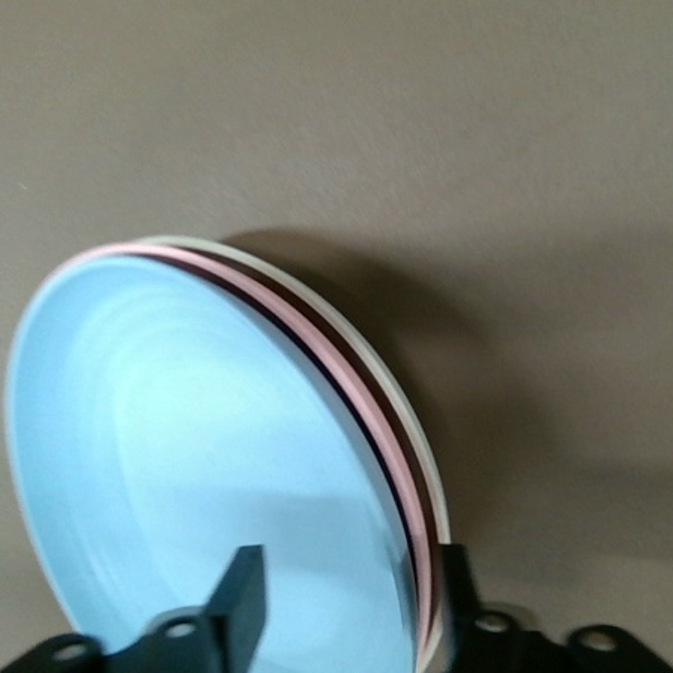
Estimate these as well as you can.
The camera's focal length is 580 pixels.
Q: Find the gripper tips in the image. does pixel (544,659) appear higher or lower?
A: In the image, pixel (544,659) appears lower than the gripper tips.
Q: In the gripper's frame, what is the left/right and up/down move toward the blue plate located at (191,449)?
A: Move the gripper 0.063 meters to the left and 0.020 meters up.
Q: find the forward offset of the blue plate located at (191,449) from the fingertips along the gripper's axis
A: 0.058 meters or so.
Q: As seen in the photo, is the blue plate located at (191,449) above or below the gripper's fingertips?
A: The blue plate located at (191,449) appears above the gripper's fingertips in the photo.
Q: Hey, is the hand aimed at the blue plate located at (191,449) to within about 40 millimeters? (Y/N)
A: N
